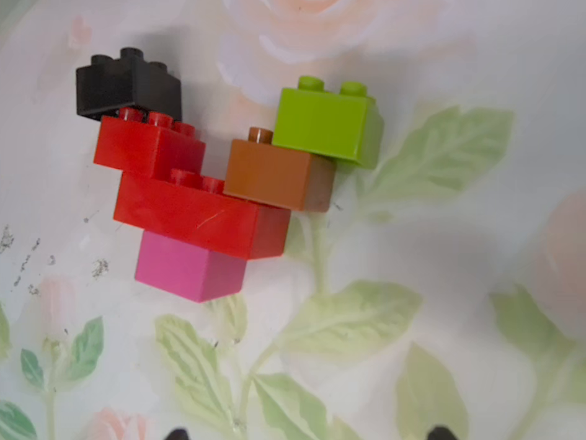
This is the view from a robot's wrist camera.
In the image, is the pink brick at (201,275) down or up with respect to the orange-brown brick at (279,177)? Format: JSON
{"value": "down"}
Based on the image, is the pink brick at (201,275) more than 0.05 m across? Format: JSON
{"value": false}
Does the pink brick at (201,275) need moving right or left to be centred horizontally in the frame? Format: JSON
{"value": "right"}
